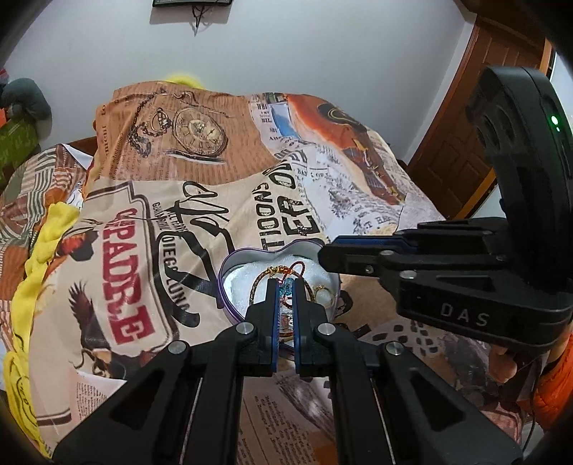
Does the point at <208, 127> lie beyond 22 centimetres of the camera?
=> yes
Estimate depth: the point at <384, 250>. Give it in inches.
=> I'd estimate 4.4 inches.
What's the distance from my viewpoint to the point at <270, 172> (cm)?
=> Depth: 29.8 centimetres.
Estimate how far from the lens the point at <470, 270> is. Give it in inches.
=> Approximately 2.7 inches.
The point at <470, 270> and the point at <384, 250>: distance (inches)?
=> Around 2.0 inches.
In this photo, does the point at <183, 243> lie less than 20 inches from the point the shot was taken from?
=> yes
